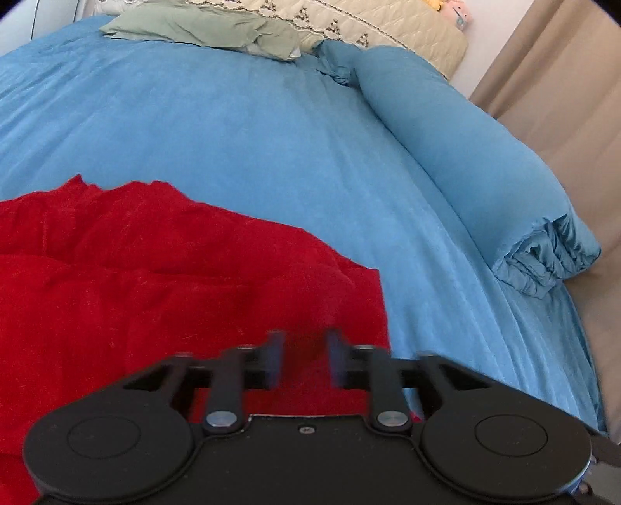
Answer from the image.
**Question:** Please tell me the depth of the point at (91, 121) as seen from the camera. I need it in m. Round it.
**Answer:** 0.25 metres

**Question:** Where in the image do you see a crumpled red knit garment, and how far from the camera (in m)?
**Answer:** (163, 280), 0.16 metres

